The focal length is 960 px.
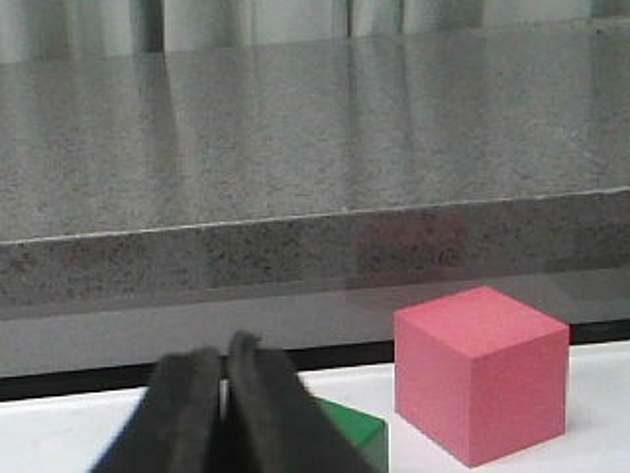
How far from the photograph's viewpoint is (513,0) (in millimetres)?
1205

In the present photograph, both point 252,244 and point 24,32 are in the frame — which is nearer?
point 252,244

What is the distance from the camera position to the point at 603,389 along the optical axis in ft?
1.784

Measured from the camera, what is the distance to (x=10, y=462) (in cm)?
49.0

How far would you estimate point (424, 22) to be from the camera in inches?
45.78

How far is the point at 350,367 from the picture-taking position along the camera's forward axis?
1.862 feet

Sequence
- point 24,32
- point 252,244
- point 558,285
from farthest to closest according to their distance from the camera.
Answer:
point 24,32 > point 558,285 > point 252,244

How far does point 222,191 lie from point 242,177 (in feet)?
0.094

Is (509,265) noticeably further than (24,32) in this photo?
No

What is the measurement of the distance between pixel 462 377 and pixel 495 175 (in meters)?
0.164

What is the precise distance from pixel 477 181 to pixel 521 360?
139 mm

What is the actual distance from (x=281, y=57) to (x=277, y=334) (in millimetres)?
526

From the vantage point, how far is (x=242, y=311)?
55.7 centimetres

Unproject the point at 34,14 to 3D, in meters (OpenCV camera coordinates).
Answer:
(-0.328, -0.260, 1.093)

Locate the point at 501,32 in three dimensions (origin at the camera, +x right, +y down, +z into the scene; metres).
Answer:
(0.210, -0.231, 1.108)

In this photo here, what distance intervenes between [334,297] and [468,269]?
0.254ft

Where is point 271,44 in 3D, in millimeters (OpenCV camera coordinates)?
(-51, -228, 1133)

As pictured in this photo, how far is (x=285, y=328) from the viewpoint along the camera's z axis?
567 mm

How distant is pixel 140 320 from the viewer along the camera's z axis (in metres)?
0.551

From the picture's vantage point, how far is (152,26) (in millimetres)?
1131

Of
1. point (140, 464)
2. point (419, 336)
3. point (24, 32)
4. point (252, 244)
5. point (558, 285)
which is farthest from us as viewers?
point (24, 32)

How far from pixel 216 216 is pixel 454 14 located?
739 mm

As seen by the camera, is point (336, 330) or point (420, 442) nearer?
point (420, 442)
